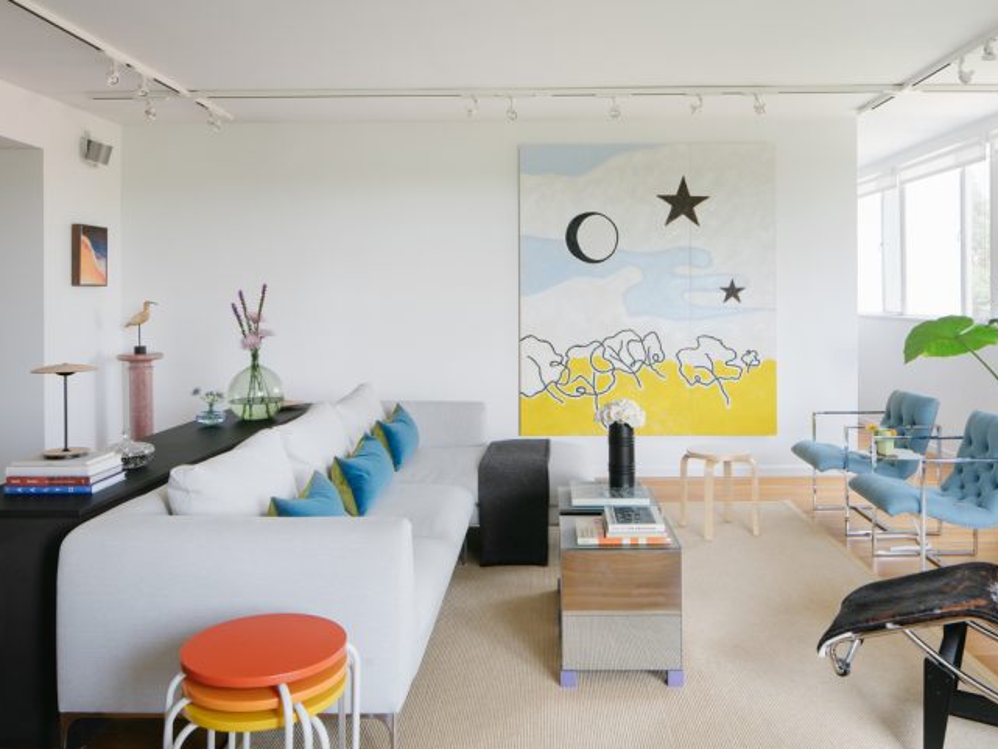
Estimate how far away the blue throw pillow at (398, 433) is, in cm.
535.9
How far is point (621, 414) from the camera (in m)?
4.512
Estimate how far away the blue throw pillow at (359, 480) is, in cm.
398.4
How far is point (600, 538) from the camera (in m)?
3.570
